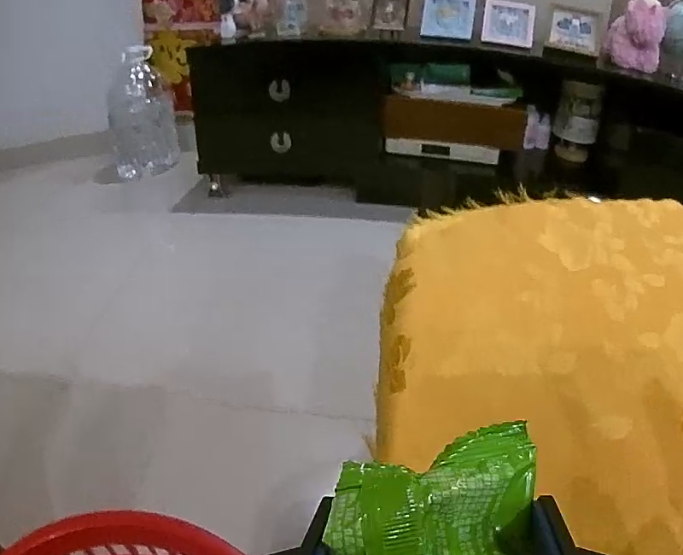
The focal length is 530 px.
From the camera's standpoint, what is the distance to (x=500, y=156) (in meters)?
1.30

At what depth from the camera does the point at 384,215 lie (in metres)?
1.29

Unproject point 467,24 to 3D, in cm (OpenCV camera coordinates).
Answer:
(26.6, -61.5, 113.4)

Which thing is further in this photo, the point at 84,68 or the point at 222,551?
the point at 84,68

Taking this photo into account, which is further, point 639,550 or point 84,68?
point 84,68

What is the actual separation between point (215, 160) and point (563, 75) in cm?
88.0

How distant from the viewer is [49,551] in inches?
8.04

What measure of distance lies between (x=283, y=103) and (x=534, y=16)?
626mm

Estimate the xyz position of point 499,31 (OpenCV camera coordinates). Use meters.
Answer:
(0.340, -0.600, 1.120)

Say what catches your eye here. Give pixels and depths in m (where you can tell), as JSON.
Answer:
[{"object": "crumpled green snack wrapper", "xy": [434, 543], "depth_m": 0.093}, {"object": "large water bottle", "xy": [142, 116]}, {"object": "dark TV cabinet", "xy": [335, 141], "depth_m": 1.288}]

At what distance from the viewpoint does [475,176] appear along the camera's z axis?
1.29 m

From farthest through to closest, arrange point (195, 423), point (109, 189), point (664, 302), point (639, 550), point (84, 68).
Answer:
point (84, 68), point (109, 189), point (195, 423), point (664, 302), point (639, 550)

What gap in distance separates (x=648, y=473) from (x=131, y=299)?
103.1 centimetres

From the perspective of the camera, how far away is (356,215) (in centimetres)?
130.1

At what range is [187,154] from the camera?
5.683ft

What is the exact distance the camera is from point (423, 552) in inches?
3.60

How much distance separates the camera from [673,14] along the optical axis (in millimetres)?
1030

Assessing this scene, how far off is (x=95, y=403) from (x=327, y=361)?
1.345 feet
